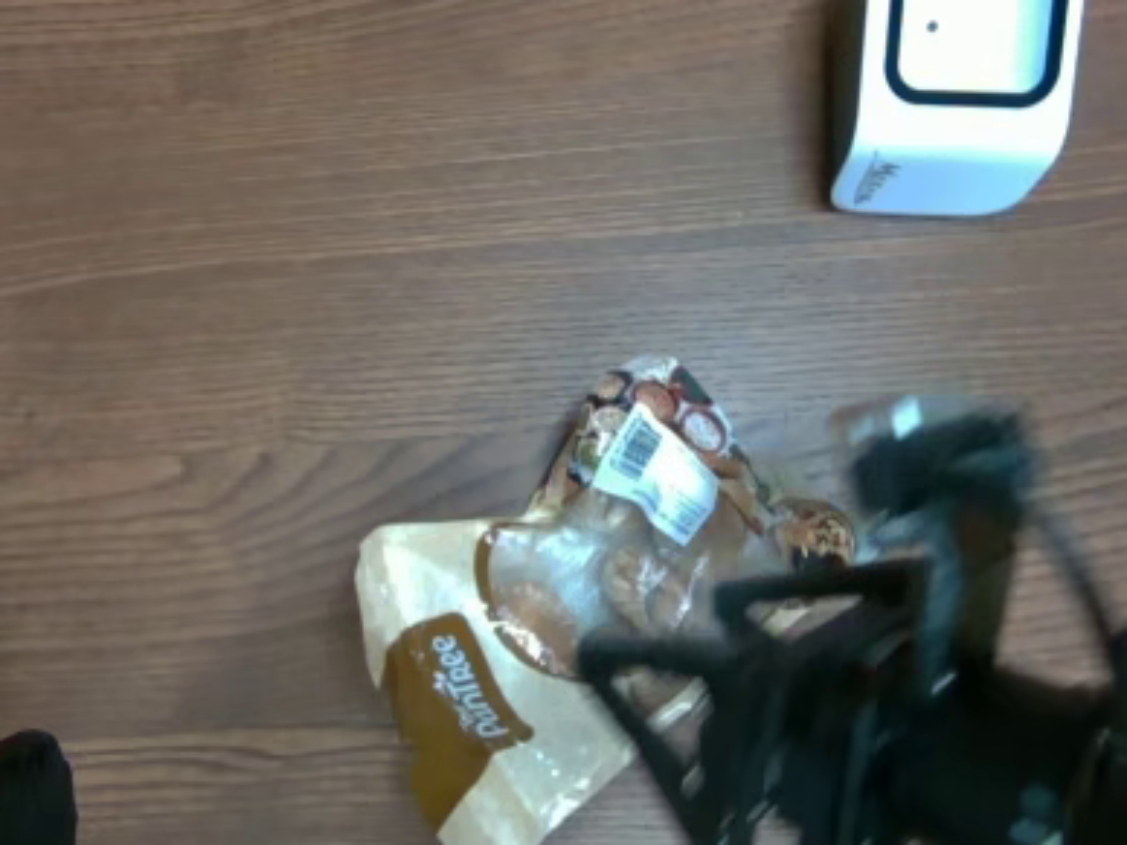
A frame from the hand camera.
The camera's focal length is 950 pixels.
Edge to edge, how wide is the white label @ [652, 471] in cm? 3.0 centimeters
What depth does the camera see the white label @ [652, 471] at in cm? 37.7 centimeters
